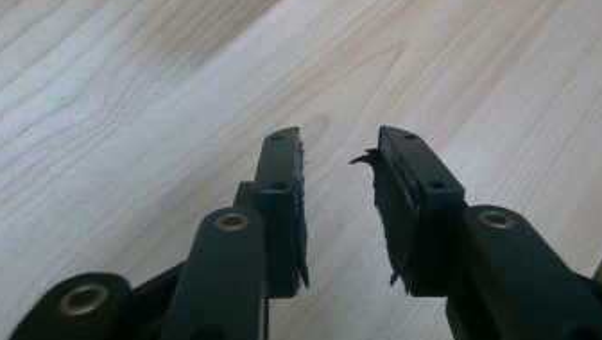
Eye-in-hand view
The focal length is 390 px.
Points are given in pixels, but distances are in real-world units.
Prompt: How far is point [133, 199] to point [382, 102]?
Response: 10.0 cm

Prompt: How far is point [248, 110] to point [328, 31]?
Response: 4.9 cm

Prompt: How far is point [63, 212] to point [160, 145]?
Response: 3.7 cm

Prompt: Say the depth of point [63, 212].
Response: 12.7 cm

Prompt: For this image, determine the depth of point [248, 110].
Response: 14.5 cm

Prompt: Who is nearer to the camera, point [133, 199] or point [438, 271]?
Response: point [438, 271]

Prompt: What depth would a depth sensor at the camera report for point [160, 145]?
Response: 13.7 cm

